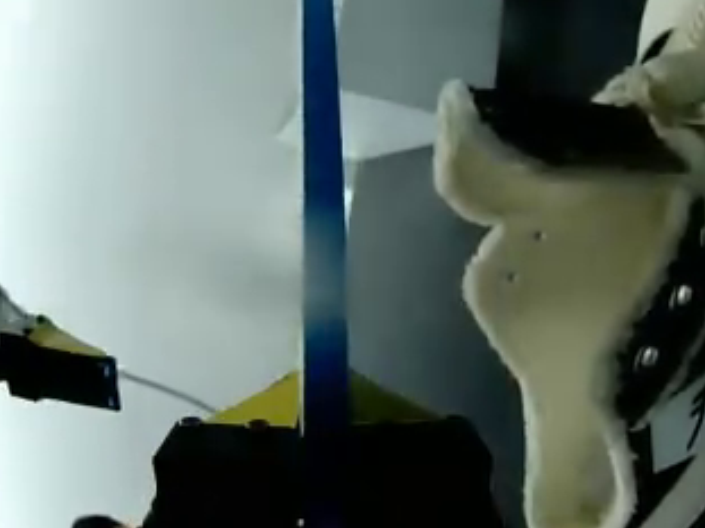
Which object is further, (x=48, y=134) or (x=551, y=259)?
(x=48, y=134)

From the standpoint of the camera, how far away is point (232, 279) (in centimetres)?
155.3

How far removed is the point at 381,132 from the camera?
471mm

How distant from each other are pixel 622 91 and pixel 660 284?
64mm

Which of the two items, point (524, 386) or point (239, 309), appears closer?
point (524, 386)

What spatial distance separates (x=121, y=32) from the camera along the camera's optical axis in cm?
133.3

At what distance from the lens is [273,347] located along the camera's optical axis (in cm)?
161.9

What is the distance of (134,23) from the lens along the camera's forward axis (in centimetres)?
133.8

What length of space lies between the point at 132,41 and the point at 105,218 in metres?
0.604

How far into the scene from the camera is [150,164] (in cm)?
143.4

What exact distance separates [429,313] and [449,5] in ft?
0.895

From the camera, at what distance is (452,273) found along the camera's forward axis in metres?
0.409

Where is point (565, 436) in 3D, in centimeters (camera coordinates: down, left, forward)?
(7.5, -9.0, 17.9)

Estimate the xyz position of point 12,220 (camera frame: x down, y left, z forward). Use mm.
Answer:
(-116, 1179, 1358)

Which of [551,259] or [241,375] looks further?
[241,375]

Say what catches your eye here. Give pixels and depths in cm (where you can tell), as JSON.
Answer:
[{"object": "shoe", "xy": [665, 282], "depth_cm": 10.4}, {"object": "insole", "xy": [318, 325]}]

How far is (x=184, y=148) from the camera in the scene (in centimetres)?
145.1

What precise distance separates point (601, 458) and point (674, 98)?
0.457ft
